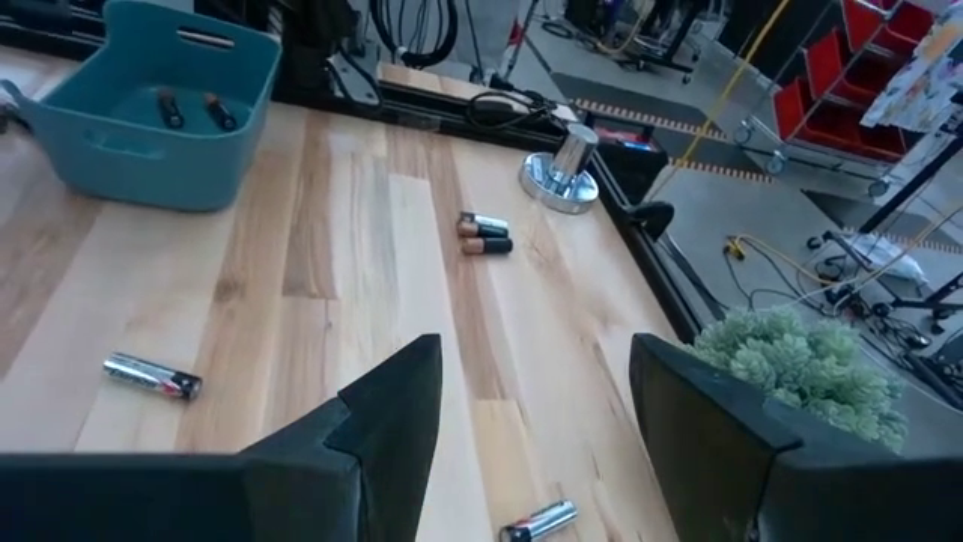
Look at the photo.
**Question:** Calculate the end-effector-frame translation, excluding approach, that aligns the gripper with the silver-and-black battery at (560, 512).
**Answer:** Right by 3.2 cm, down by 18.4 cm.

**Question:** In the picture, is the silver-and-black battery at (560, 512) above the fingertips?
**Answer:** No.

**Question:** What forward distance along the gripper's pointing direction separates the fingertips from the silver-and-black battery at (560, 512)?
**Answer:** Roughly 12.8 cm.

